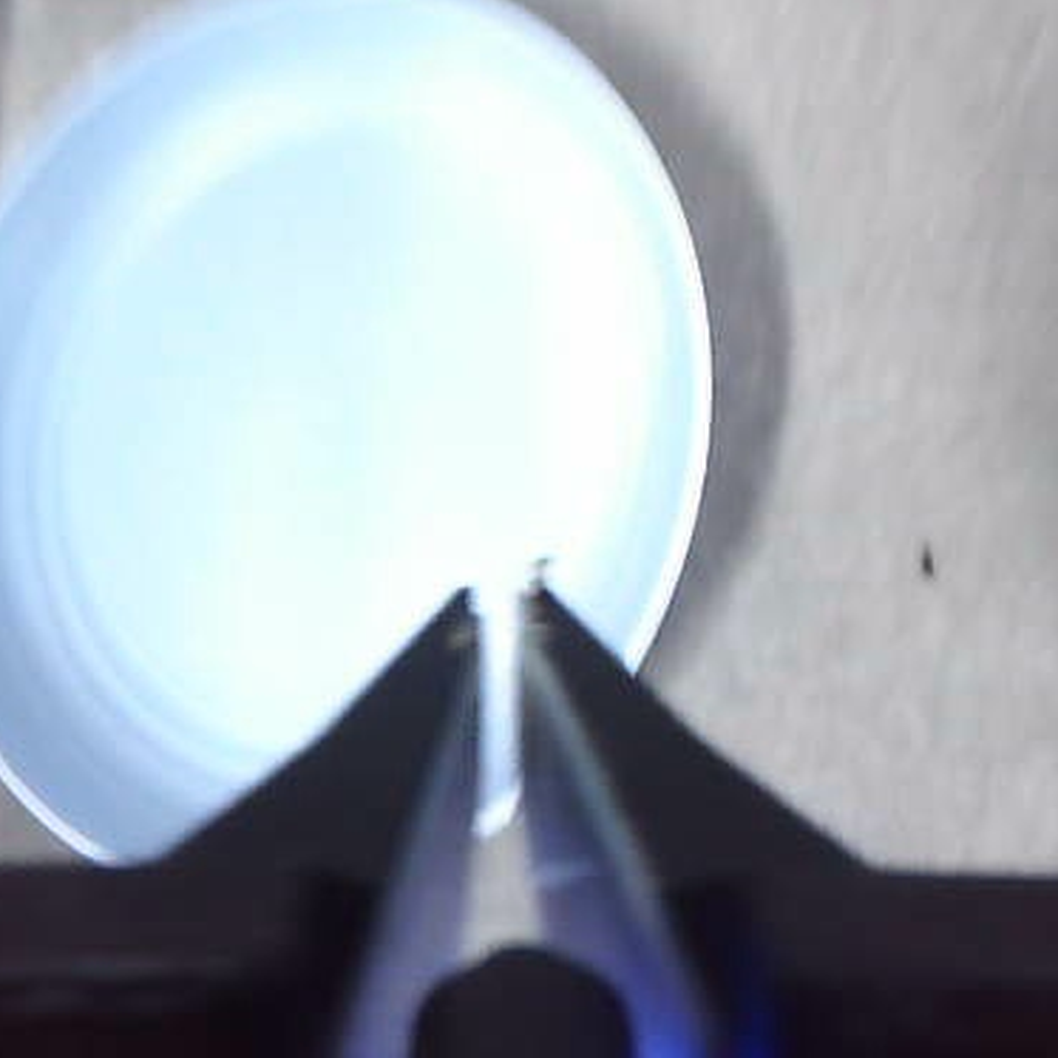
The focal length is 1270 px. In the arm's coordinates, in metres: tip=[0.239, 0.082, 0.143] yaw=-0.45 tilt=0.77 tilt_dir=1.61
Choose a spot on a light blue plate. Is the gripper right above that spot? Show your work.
Light blue plate: at (319, 336)
Where the gripper would land: (797, 721)
Offset right in the image: about -0.106 m
Offset up in the image: about 0.088 m
Image right, in the arm's axes = (cos(yaw), sin(yaw)) = (cos(-0.45), sin(-0.45)) = (0.900, -0.435)
Image up, in the arm's axes = (-sin(yaw), cos(yaw)) = (0.435, 0.900)
Move = offset right * image right + offset up * image up = -0.106 * (0.900, -0.435) + 0.088 * (0.435, 0.900) = (-0.057, 0.125) m
New position = tip + move = (0.239, 0.082) + (-0.057, 0.125) = (0.182, 0.207) m
Distance to move = sqrt((-0.057)^2 + 0.125^2) = 0.137 m
Lined up (within 0.02 m)? 0.137 >= 0.02, so no
